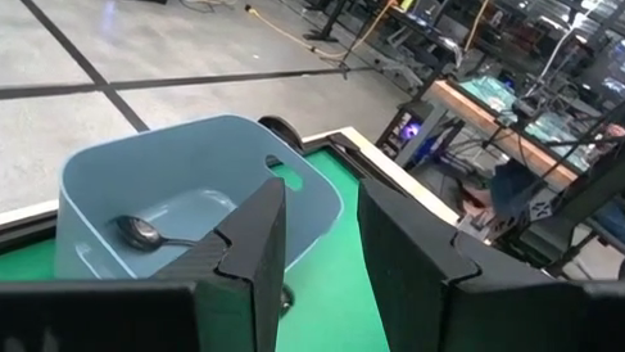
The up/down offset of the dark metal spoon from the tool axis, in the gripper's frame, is 19.7 cm down.
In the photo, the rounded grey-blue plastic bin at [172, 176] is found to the left of the gripper.
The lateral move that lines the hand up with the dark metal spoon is 15.7 cm left.
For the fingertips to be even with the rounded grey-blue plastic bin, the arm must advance 33.5 cm.
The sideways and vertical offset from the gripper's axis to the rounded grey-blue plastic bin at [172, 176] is 14.0 cm left and 16.5 cm down.
